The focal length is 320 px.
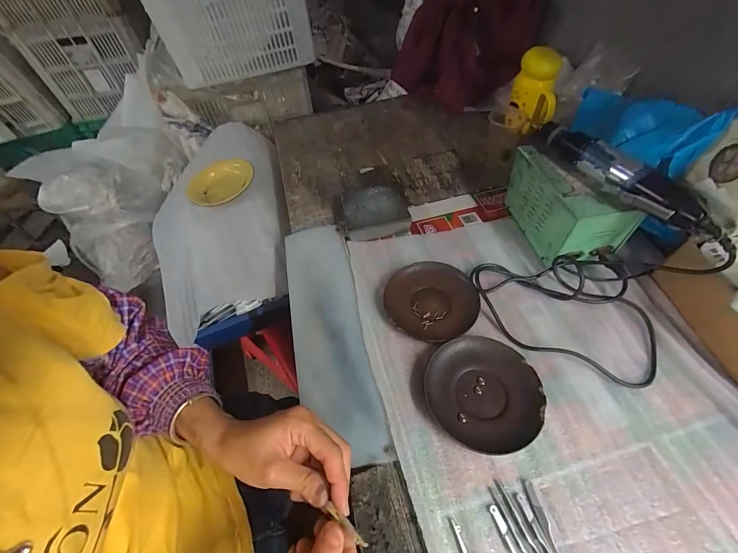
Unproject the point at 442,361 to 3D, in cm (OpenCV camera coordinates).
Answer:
(8.2, 9.5, 35.4)

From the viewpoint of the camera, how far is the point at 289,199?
1.885 ft

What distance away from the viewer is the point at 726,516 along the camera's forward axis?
0.866 feet

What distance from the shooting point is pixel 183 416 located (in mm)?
297

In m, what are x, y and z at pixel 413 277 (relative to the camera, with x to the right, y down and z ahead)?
(0.060, 0.001, 0.428)

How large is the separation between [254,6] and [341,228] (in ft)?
2.456

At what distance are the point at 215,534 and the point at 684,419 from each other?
0.484 m

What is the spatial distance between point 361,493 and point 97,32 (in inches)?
69.08

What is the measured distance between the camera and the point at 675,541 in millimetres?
258

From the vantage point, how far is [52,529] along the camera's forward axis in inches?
7.93

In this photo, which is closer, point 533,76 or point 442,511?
point 442,511

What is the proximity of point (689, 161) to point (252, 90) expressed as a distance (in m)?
1.058

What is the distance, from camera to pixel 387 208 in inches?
19.65

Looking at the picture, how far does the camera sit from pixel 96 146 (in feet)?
2.943

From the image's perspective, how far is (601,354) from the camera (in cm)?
35.9

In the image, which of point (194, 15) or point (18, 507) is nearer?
point (18, 507)

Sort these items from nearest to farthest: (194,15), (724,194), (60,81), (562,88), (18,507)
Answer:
(18,507) < (724,194) < (562,88) < (194,15) < (60,81)

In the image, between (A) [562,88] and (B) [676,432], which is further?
(A) [562,88]

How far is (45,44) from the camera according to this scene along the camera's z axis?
46.29 inches

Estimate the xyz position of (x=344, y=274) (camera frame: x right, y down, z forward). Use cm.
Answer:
(-3.5, -0.3, 44.3)

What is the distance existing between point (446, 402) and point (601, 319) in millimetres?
214

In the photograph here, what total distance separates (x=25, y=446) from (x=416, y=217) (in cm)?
48.1

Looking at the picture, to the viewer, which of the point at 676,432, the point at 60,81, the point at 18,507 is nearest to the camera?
the point at 18,507
